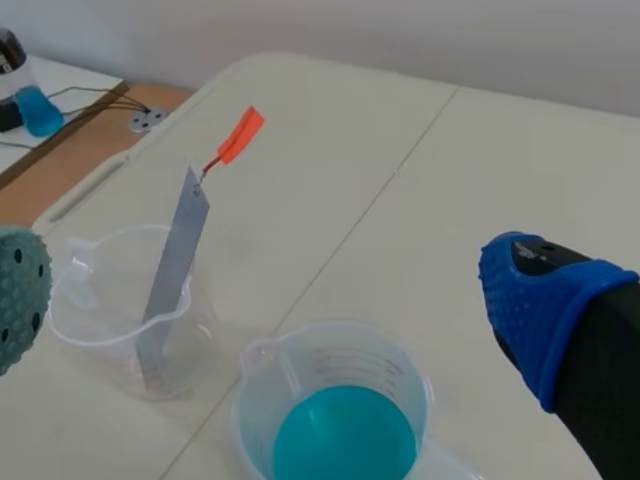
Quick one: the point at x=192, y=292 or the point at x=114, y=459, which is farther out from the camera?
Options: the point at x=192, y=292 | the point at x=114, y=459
the point at x=192, y=292

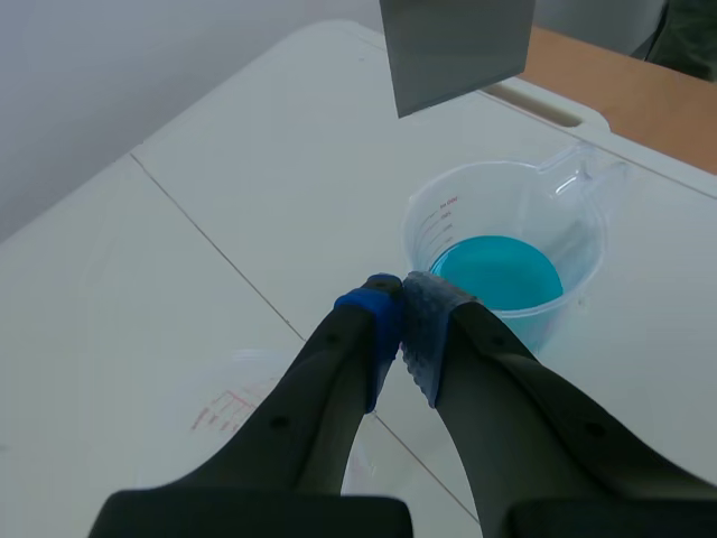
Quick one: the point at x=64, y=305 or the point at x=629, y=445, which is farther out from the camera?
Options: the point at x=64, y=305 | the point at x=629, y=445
the point at x=64, y=305

